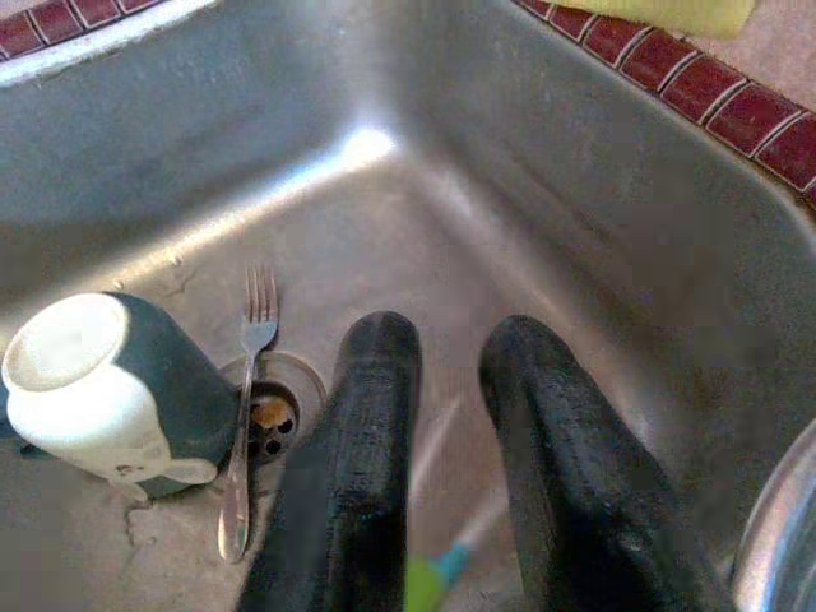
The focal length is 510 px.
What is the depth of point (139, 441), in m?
0.223
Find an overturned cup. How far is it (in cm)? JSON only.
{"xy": [96, 390], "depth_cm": 20.9}
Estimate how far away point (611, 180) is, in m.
0.226
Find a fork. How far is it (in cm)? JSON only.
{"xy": [241, 421], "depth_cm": 29.3}
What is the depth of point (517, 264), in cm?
31.1
